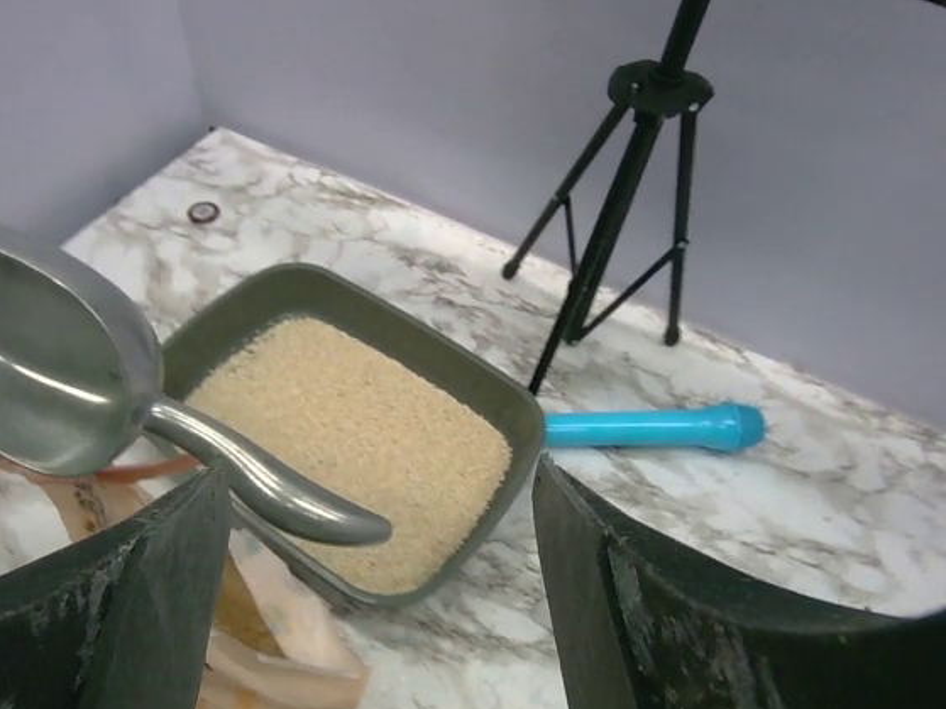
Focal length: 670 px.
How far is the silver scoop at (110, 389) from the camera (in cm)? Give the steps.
Real span: about 6.3 cm
Endpoints: (54, 474), (151, 329)
Span in pixels = sqrt((151 - 54)^2 + (474 - 329)^2) = 174 px
Distance from the camera = focal length * real span / span in pixels = 670 * 6.3 / 174 = 24.3 cm
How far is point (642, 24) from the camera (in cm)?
58.0
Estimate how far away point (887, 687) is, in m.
0.04
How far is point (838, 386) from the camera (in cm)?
71.9
